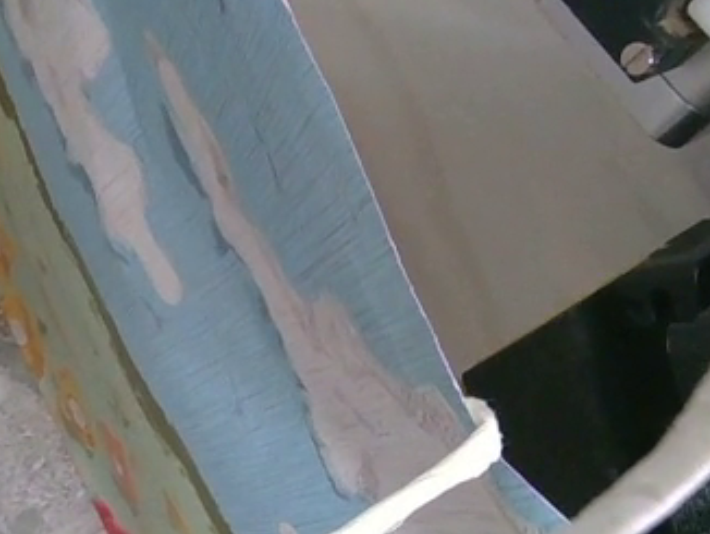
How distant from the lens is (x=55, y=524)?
322mm

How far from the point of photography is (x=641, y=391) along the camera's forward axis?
16.2 centimetres

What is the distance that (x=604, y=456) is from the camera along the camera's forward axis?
0.16 meters

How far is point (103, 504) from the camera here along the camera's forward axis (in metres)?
0.32

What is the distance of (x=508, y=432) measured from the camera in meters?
0.18

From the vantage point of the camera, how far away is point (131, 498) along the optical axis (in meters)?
0.28

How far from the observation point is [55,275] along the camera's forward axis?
0.847ft

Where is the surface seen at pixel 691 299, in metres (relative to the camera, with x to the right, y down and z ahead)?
(0.056, 0.006, 0.151)

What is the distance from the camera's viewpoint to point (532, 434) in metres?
0.17

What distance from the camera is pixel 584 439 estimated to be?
16.3cm
